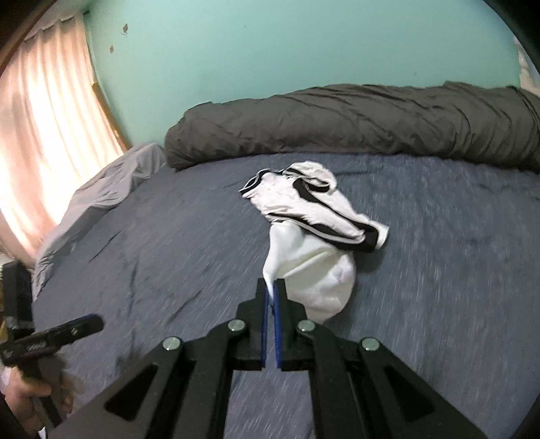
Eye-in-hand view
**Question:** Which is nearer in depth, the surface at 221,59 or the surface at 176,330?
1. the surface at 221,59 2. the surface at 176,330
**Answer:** 2. the surface at 176,330

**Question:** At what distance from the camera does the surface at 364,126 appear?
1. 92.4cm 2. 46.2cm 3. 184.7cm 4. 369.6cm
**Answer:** 2. 46.2cm

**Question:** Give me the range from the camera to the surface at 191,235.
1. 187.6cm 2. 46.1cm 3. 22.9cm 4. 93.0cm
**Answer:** 2. 46.1cm

